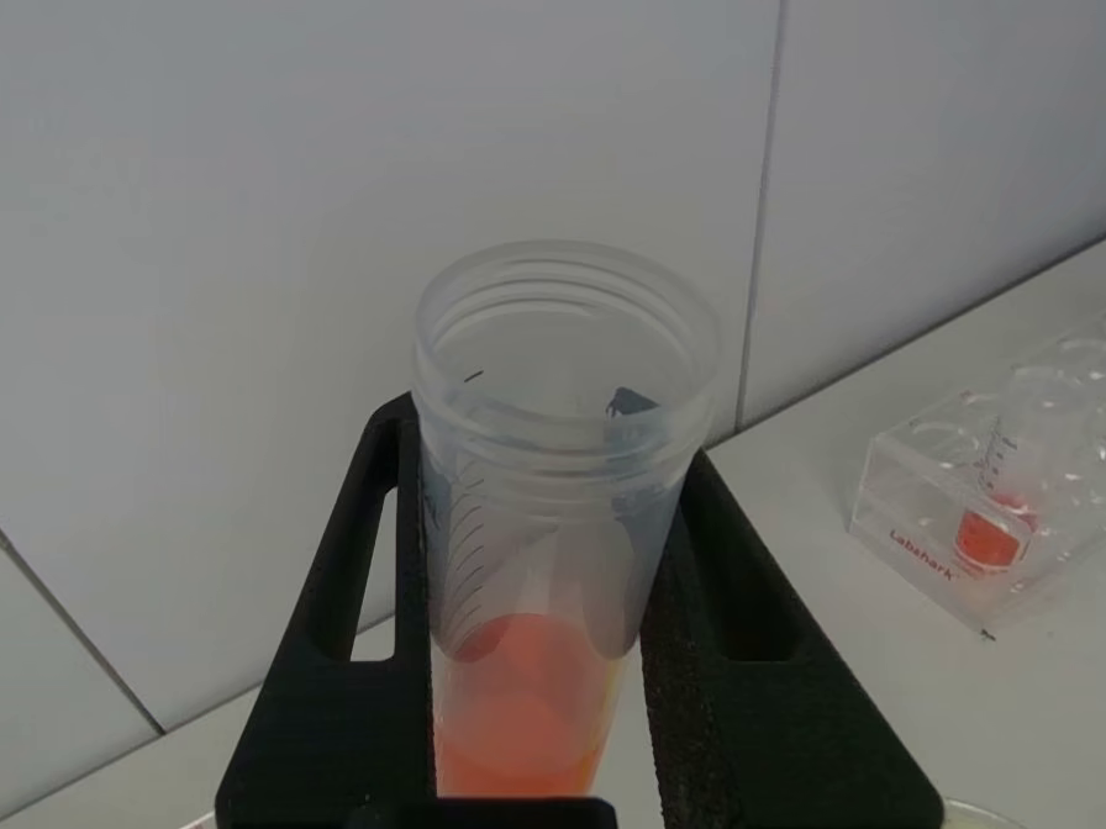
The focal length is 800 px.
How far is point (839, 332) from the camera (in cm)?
52.2
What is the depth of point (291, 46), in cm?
27.4
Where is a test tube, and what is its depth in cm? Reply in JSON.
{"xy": [1037, 429], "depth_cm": 33.5}
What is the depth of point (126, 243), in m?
0.28
